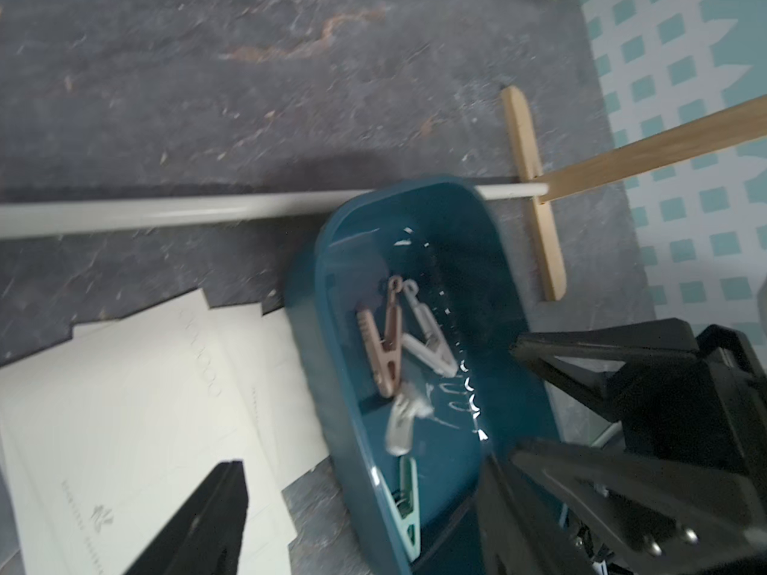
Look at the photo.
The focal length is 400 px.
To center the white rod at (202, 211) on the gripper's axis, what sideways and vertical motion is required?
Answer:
Left: 8.1 cm / up: 1.3 cm
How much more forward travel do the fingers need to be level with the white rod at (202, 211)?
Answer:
13.7 cm
